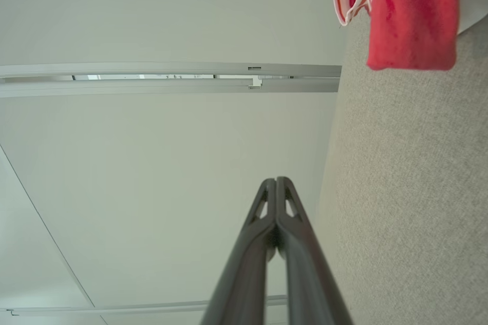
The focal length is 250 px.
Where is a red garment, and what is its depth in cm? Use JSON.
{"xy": [415, 5], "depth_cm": 9.5}
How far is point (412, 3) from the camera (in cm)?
9.5
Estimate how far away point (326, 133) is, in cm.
72.3
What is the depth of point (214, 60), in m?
0.605
